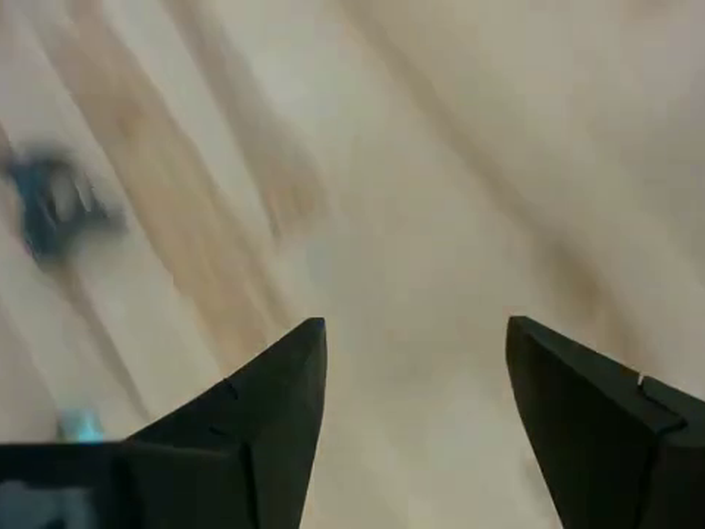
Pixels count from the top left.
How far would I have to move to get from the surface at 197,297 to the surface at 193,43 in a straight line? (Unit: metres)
Close to 0.123 m.
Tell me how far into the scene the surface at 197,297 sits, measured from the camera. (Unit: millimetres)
225 mm from the camera.
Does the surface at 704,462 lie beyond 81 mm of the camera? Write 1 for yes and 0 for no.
0
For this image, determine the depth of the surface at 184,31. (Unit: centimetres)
Close to 23.8 cm.
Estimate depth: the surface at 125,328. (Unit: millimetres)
Roughly 236 mm from the viewpoint.
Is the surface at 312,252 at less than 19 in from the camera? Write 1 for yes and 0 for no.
1
